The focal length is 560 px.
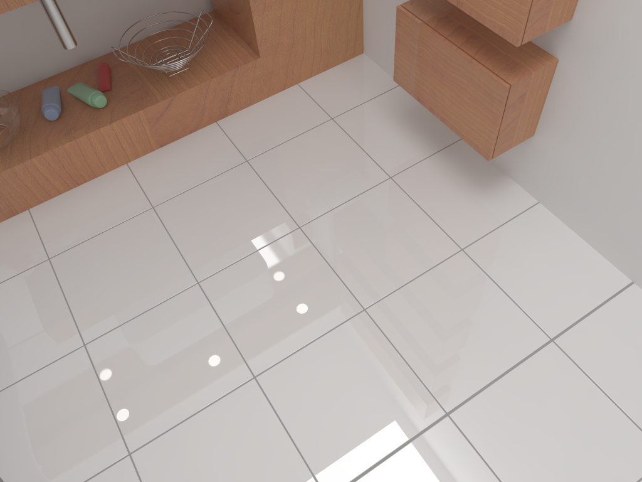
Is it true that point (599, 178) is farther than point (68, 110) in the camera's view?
No

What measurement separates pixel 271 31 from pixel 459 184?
78cm

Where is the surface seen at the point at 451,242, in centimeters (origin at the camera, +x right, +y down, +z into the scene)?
(37, 0, 157)

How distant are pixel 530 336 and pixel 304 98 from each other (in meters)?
1.11

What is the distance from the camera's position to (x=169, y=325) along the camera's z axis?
148 cm

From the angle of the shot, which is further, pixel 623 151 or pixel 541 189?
pixel 541 189

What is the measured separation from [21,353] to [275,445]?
0.73m

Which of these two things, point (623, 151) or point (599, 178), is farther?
point (599, 178)

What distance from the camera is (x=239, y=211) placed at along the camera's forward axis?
1.69 metres

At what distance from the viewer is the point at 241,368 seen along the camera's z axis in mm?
1396

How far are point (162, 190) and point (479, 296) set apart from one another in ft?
3.33

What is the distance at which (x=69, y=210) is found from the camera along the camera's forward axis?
5.72ft

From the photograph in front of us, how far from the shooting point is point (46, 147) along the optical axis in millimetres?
1671

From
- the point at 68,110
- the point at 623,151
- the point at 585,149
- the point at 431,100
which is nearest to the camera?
the point at 623,151

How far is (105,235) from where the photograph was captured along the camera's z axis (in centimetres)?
168

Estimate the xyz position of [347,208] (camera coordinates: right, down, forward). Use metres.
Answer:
(0.08, -0.10, 1.67)

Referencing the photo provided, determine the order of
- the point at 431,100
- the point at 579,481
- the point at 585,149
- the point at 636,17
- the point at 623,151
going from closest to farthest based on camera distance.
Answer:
1. the point at 636,17
2. the point at 579,481
3. the point at 623,151
4. the point at 585,149
5. the point at 431,100

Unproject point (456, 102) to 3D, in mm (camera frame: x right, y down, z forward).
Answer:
(358, -365, 1467)

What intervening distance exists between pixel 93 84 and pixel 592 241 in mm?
1610

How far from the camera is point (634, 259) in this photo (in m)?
1.42

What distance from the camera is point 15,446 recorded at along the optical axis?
1.32 metres

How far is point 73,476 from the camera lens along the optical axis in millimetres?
1272

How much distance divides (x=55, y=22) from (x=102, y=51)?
15.7 inches
